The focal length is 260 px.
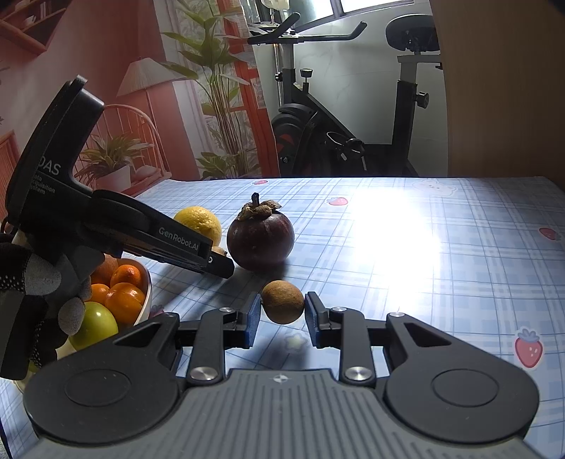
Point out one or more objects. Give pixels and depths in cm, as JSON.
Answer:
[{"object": "green fruit", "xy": [95, 322], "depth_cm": 15.6}, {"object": "bowl", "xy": [147, 282], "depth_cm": 21.1}]

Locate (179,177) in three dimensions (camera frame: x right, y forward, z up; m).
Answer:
(-0.398, 0.971, 0.224)

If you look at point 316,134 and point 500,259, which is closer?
point 500,259

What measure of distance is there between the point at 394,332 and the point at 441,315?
10.4 centimetres

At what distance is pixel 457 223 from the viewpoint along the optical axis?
22.6 centimetres

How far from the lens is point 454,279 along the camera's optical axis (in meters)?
0.17

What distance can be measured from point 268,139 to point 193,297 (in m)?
1.03

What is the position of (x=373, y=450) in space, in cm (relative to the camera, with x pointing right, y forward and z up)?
(1.6, 3.3, -3.8)

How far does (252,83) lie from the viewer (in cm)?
100.4

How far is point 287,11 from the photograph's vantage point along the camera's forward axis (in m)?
1.20

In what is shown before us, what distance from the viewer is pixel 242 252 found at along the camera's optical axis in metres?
0.22

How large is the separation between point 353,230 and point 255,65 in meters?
1.04

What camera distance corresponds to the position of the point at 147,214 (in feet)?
0.41

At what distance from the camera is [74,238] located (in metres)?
0.12

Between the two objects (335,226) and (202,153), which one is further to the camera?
(202,153)

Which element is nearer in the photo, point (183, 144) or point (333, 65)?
point (183, 144)

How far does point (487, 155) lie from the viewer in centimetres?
34.2

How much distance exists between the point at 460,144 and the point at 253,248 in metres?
0.42
